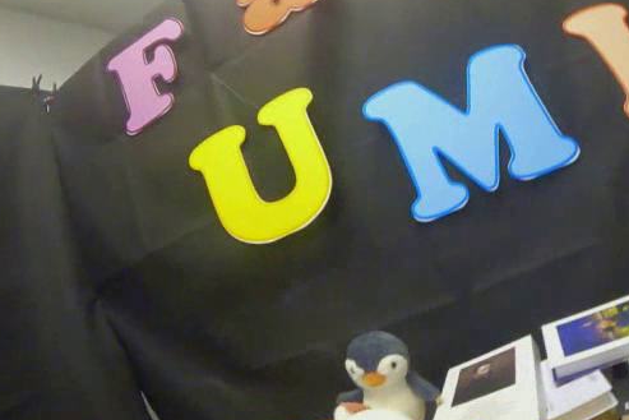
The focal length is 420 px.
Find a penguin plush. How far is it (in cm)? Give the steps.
Position in the image: (394, 390)
Edges: (349, 373), (434, 387)
Span in the image = √((434 − 349)² + (387 − 373)²) = 86 px
Physical span ≈ 14.0 cm
Distance from the camera = focal length × physical span ÷ span in the image = 420 × 14.0 ÷ 86 = 68.4 cm
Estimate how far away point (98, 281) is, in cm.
107.1
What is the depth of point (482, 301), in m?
0.798
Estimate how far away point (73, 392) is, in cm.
87.9
